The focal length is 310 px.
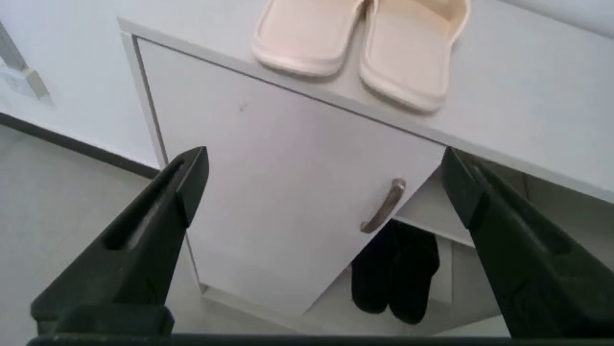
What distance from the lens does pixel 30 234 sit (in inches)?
33.52

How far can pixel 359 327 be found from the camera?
75.1 cm

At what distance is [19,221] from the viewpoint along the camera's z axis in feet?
2.837

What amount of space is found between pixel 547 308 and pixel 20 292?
1.071m

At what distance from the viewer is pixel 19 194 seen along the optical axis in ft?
2.947

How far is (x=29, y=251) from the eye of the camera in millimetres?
830

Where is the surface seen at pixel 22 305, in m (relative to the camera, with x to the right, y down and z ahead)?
(-0.688, 0.323, 0.761)

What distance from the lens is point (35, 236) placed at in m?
0.850

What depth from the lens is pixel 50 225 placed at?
869 millimetres

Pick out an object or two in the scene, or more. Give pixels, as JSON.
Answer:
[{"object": "cream slippers", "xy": [407, 58]}]

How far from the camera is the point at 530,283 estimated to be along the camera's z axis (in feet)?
0.251

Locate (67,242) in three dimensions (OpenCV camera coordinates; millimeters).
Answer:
(-650, 192, 853)
